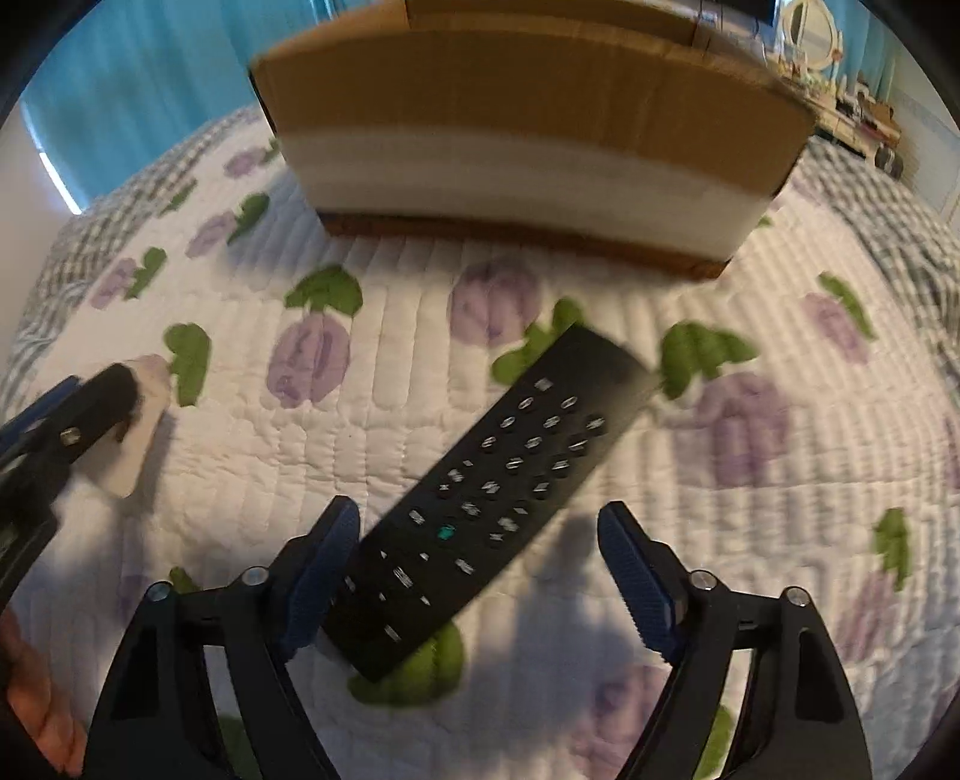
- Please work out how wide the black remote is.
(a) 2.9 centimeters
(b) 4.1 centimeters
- b
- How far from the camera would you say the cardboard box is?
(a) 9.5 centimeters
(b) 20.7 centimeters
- a
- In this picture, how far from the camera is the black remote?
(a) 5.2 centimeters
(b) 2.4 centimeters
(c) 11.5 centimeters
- c
